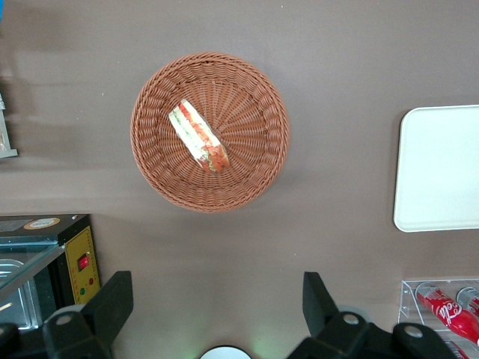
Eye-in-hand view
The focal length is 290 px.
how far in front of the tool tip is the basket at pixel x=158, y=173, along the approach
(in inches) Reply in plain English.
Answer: The along-axis distance from the fingertips to the basket at pixel x=158, y=173 works out to 16.3 inches.
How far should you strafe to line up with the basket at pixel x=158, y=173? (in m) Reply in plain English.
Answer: Lining my fingers up with the basket at pixel x=158, y=173 takes a sideways move of 0.149 metres to the left.
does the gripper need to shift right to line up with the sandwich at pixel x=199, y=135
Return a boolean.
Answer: false
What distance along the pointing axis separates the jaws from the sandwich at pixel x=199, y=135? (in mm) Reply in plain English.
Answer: Along the gripper's pointing direction, the sandwich at pixel x=199, y=135 lies ahead of the fingertips by 336 millimetres.
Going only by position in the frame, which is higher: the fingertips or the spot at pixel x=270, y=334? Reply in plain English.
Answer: The fingertips are higher in the frame.
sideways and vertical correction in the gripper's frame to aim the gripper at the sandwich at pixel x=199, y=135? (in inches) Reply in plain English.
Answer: The in-plane displacement from the gripper axis to the sandwich at pixel x=199, y=135 amounts to 2.2 inches to the left and 3.0 inches up.
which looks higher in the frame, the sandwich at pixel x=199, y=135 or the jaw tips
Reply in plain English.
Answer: In the frame, the sandwich at pixel x=199, y=135 appears higher than the jaw tips.
